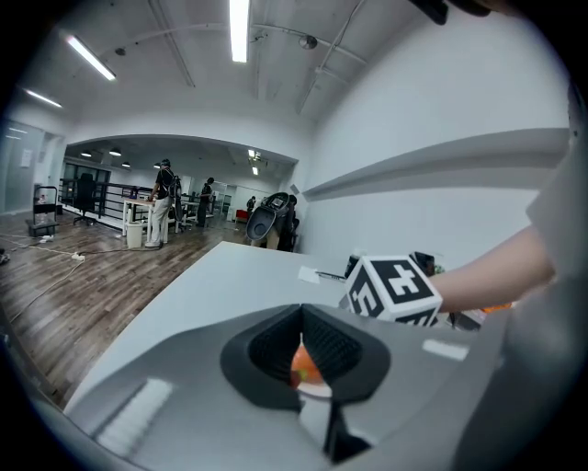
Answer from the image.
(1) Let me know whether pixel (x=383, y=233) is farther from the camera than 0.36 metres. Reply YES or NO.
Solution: YES
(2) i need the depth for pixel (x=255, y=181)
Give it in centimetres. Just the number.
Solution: 436.1
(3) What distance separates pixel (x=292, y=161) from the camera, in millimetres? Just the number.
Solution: 2590
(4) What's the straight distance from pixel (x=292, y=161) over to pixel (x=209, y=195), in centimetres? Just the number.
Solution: 284.7
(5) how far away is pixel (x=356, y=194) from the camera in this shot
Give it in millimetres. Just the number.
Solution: 1216
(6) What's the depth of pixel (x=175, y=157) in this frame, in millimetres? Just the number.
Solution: 3449
